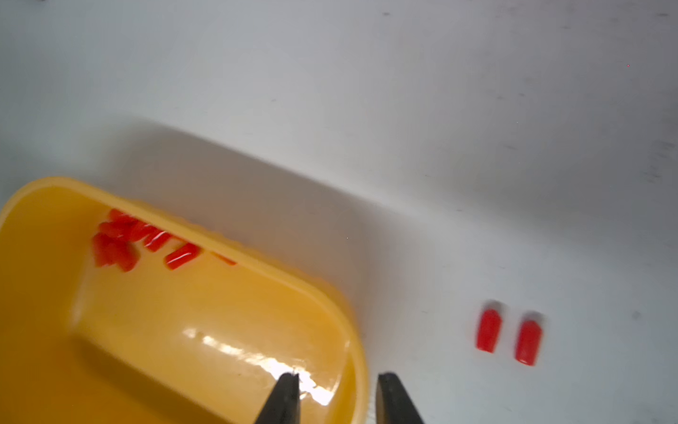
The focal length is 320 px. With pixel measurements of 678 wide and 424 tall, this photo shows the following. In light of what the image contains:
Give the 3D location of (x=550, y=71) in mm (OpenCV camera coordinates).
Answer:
(131, -82, 202)

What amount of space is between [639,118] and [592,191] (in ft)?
0.158

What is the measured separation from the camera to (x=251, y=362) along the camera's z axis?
0.223m

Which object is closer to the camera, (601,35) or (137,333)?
(601,35)

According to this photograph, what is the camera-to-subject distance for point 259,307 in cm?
22.3

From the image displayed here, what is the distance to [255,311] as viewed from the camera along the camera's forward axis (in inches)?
8.80

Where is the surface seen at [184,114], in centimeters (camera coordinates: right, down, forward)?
(-11.7, -6.9, 23.7)

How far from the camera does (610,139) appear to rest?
19.7cm

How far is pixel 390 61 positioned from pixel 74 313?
0.297m

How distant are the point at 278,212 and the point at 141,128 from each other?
0.127 meters

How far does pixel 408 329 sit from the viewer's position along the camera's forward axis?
211 mm

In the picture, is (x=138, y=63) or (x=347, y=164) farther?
(x=138, y=63)

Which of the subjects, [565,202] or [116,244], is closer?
[565,202]

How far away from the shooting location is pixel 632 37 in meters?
0.196

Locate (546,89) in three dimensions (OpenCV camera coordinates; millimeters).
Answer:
(129, -71, 202)

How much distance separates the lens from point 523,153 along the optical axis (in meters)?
0.204

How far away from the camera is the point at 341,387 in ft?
0.696

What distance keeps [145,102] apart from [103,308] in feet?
0.499

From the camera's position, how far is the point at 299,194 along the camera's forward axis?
223 mm

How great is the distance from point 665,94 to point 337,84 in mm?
197

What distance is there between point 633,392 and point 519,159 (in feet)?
0.470
